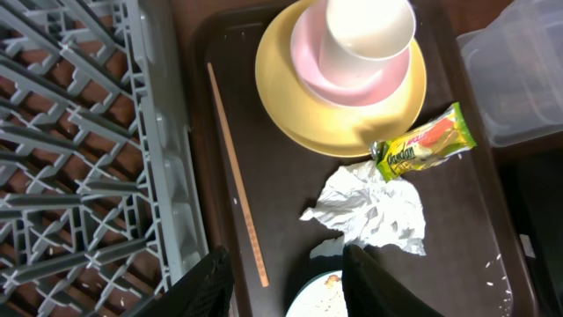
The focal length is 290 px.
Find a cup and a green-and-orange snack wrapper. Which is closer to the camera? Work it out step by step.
Cup: pixel (368, 35), depth ≈ 23.6 cm
Green-and-orange snack wrapper: pixel (423, 149), depth ≈ 30.6 cm
Depths: 23.6 < 30.6
Closer: cup
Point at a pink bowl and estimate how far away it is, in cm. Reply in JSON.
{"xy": [372, 92], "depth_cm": 28.3}
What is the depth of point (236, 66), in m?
0.31
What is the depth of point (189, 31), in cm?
31.8
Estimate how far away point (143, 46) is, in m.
0.21
